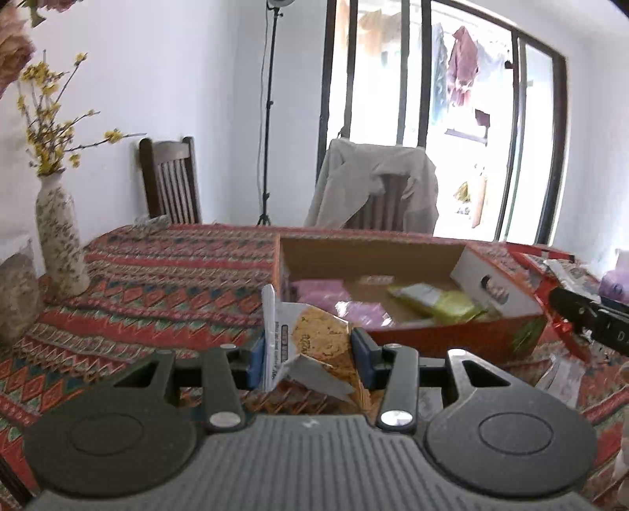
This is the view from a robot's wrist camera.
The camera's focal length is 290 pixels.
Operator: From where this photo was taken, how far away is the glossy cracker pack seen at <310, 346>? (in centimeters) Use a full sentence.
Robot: The estimated depth of the glossy cracker pack seen at <310, 346> from the camera is 13.0 cm.
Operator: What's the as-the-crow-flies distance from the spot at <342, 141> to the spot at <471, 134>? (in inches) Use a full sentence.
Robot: Taking depth into account, the spot at <342, 141> and the spot at <471, 134> are 125.4 in apart.
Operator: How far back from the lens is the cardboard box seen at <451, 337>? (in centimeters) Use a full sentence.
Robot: Relative to the camera, the cardboard box seen at <451, 337> sits at a depth of 24.6 cm.
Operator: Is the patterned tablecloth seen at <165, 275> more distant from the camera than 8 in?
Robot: Yes
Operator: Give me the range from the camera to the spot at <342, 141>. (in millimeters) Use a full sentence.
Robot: From where the picture was taken, the spot at <342, 141> is about 1159 mm away.
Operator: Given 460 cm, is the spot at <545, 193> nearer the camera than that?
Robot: Yes
